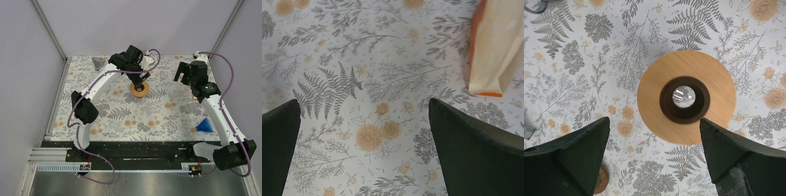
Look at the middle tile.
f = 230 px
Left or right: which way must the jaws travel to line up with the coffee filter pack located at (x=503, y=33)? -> right
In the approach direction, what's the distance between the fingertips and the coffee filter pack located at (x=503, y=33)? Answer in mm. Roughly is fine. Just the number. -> 144
